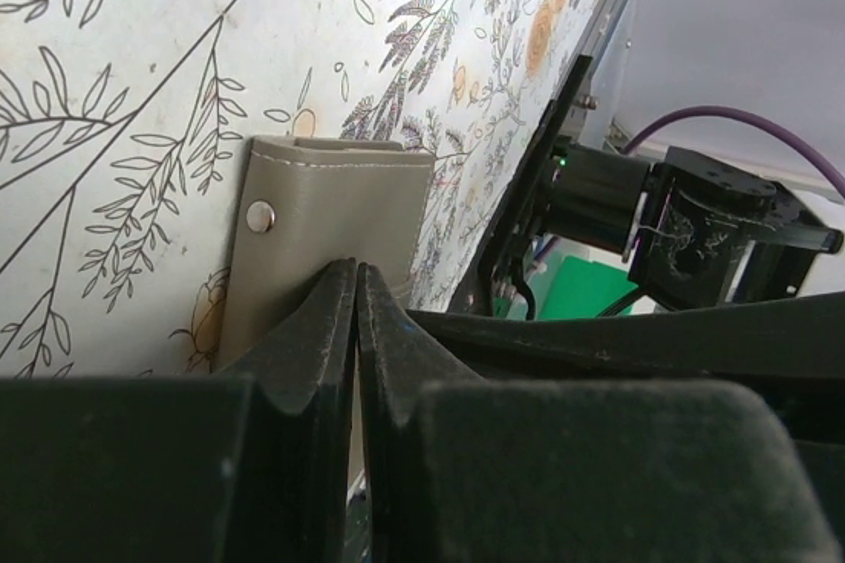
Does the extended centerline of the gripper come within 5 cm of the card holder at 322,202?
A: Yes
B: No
A
